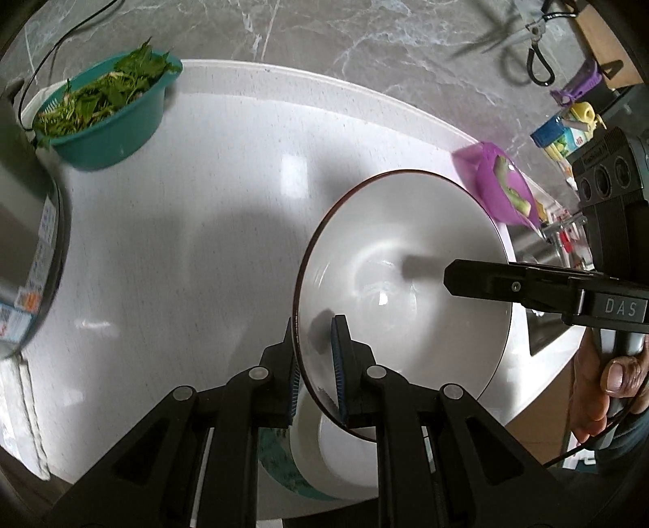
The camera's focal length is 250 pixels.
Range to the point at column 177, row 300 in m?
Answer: 0.221
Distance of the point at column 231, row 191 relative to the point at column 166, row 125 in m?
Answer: 0.159
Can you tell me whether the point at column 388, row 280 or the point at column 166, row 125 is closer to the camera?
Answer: point at column 388, row 280
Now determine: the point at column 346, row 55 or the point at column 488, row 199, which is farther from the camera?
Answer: point at column 488, row 199
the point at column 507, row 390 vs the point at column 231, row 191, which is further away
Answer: point at column 507, row 390
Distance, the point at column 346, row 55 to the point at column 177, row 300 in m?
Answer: 0.397
